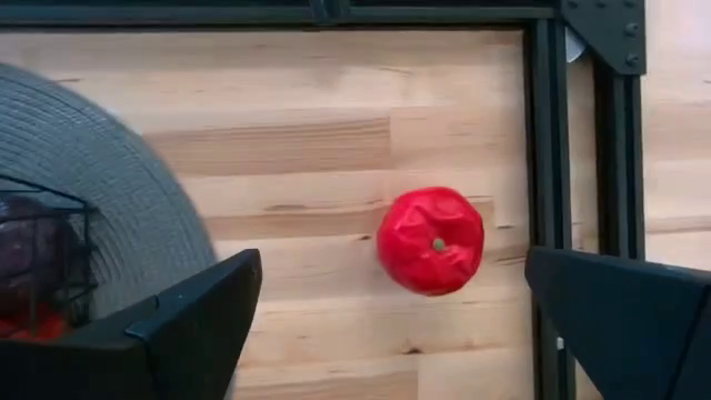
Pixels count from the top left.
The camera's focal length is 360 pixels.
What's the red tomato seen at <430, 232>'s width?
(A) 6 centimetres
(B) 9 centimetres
(A)
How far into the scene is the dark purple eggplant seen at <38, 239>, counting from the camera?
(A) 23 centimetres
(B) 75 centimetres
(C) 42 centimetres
(A)
